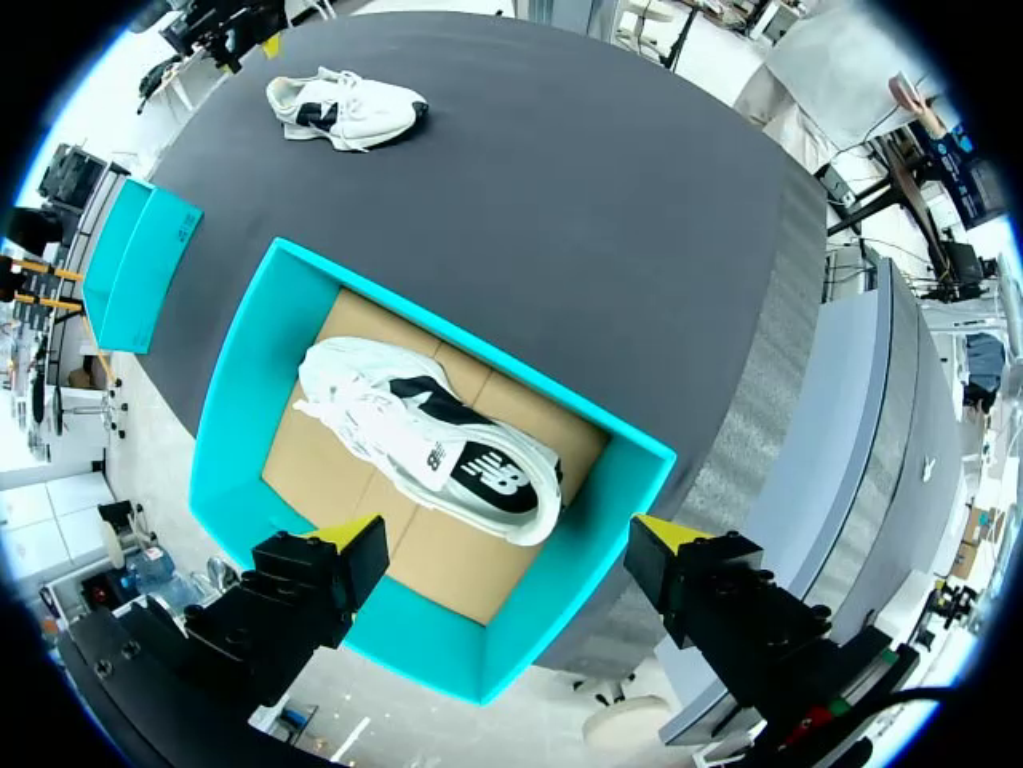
The box at [467, 660] has a depth from the camera of 28 cm.
Width-wise, the shoe at [386, 399] comes in at 9 cm.
The distance of the box at [467, 660] from the shoe at [386, 399] is about 29 cm.
